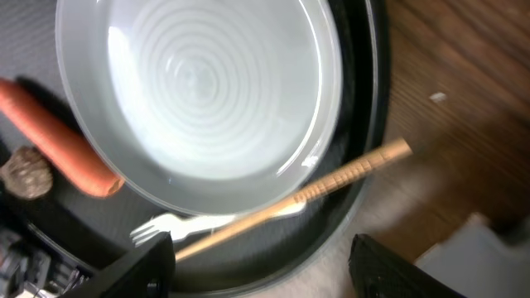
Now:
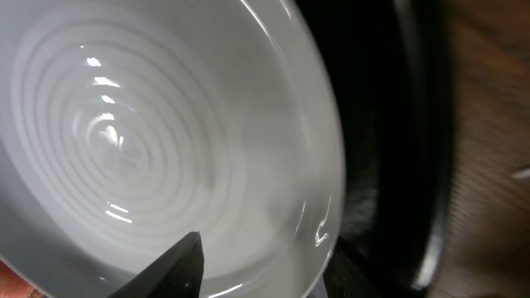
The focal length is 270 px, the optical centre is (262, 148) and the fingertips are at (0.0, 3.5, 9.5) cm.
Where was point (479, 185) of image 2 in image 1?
[411, 103]
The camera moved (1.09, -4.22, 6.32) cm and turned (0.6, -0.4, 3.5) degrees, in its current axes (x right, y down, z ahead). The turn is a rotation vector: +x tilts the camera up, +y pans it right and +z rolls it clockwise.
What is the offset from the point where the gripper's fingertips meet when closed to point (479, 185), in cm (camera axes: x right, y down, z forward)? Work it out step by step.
In image 1: (411, 103)
Lens distortion: small
With the camera's turn undone = (411, 103) rotated by (-0.6, 0.4, -3.5) degrees = (410, 97)
Parallax in y = 97 - 185 = -88 px
Pixels from centre = 97 - 148 = -51 px
Depth = (focal length * move down - pixels from centre * move ahead) / parallax = (270 * (-4.22) - (-51) * 6.32) / (-88) = (-1139.4 - (-322.32)) / (-88) = -817.08 / (-88) = 9.3 cm
Right of the camera = (x - centre x) * depth / focal length = (479 - 262) * 9.3 / 270 = 7.5 cm
Down from the camera = (y - centre y) * depth / focal length = (185 - 148) * 9.3 / 270 = 1.3 cm
Offset = (right, down, depth) - fingertips = (7.5, 1.3, 9.3) - (0.0, 3.5, 9.5) = (7.5, -2.2, -0.2) cm
Would closing now pinch that exact spot? no
